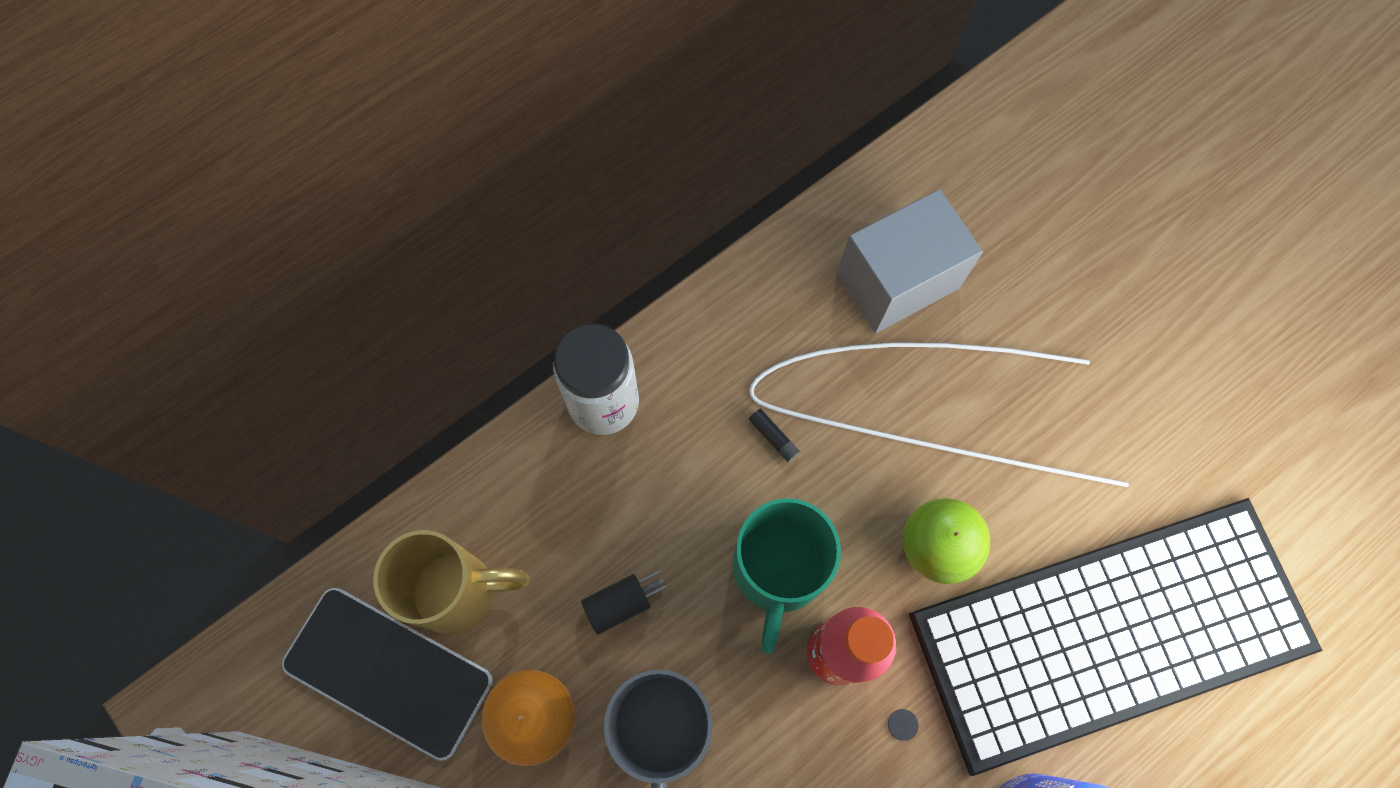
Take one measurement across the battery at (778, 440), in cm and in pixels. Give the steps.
Actual size ~ 5.1 cm
Edges: (753, 412), (794, 457)
Apparent size = sqrt((794 - 753)**2 + (457 - 412)**2) = 61 px
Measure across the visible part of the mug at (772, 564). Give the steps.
Actual size ~ 7.8 cm
Edges: (738, 536), (813, 598)
Apparent size = sqrt((813 - 738)**2 + (598 - 536)**2) = 97 px
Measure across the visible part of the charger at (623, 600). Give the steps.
Actual size ~ 6.8 cm
Edges: (588, 618), (663, 580)
Apparent size = sqrt((663 - 588)**2 + (618 - 580)**2) = 84 px
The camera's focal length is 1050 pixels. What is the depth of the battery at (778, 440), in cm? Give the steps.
Distance from the camera = focal length * actual size / apparent size = 1050 * 5.1 / 61 = 87.8 cm
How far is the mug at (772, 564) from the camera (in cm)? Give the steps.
Distance from the camera = focal length * actual size / apparent size = 1050 * 7.8 / 97 = 84.4 cm
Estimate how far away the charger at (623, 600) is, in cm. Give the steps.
Distance from the camera = focal length * actual size / apparent size = 1050 * 6.8 / 84 = 85.0 cm
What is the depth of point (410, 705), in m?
0.82
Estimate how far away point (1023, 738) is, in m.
0.81
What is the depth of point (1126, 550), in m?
0.86
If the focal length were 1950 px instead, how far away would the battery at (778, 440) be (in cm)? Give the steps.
Distance from the camera = focal length * actual size / apparent size = 1950 * 5.1 / 61 = 163.0 cm
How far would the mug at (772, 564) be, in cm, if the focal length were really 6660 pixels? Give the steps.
Distance from the camera = focal length * actual size / apparent size = 6660 * 7.8 / 97 = 535.5 cm
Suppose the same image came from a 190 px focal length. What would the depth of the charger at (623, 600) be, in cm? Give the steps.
Distance from the camera = focal length * actual size / apparent size = 190 * 6.8 / 84 = 15.4 cm
